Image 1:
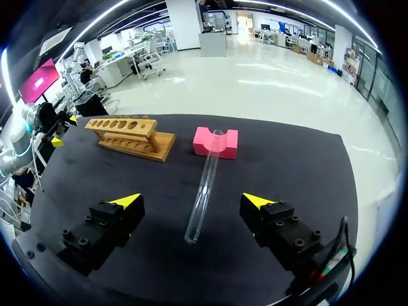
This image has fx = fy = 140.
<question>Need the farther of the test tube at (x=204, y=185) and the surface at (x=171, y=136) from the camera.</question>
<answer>surface at (x=171, y=136)</answer>
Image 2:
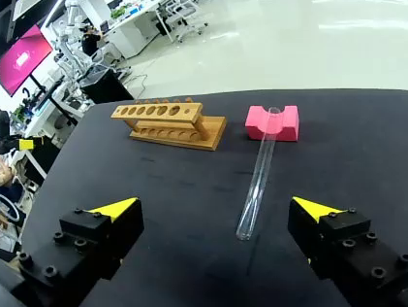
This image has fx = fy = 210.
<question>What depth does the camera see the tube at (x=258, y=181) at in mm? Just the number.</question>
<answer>293</answer>
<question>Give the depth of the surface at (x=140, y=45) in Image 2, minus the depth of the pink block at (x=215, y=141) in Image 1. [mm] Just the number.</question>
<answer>3141</answer>
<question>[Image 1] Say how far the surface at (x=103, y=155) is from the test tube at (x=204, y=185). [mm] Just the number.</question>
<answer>287</answer>
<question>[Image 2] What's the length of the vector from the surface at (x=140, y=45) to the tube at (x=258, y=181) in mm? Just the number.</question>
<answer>3948</answer>
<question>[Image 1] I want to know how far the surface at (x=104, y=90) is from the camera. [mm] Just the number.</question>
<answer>2976</answer>
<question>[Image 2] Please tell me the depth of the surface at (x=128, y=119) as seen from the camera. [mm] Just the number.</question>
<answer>395</answer>
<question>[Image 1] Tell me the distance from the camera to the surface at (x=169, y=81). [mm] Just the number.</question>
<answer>2366</answer>
